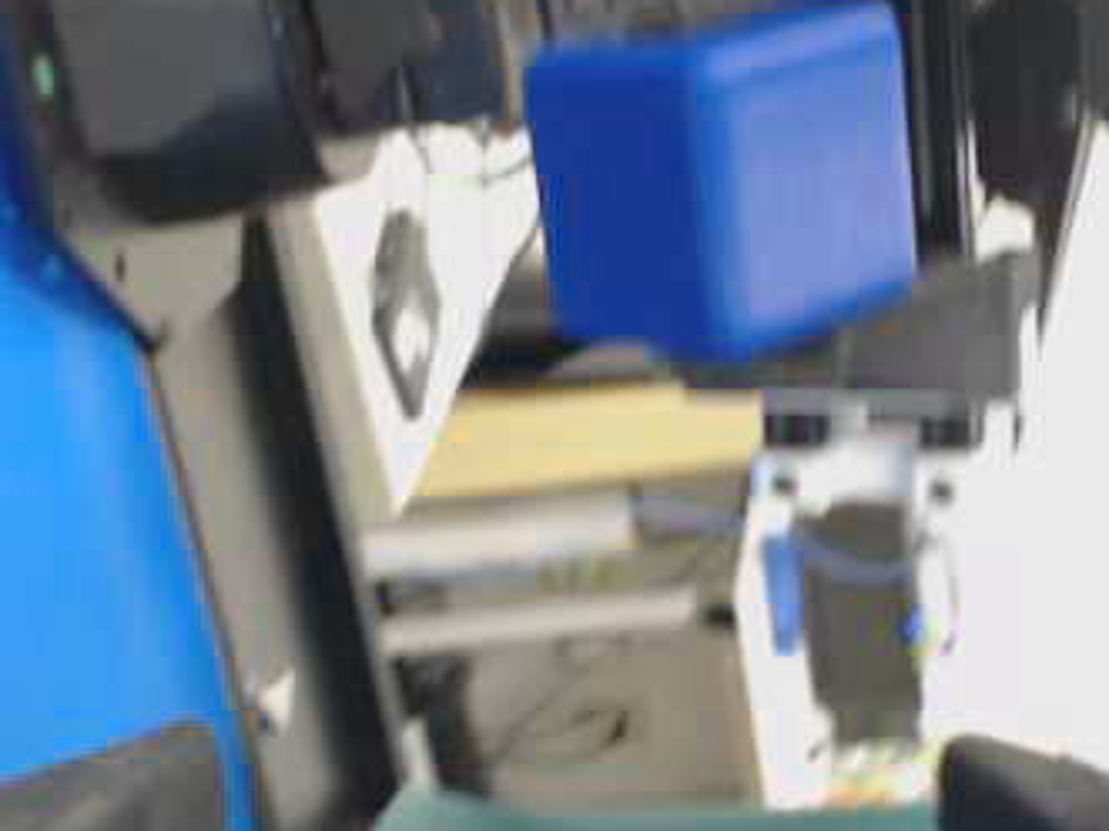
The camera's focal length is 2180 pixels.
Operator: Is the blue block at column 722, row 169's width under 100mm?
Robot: yes
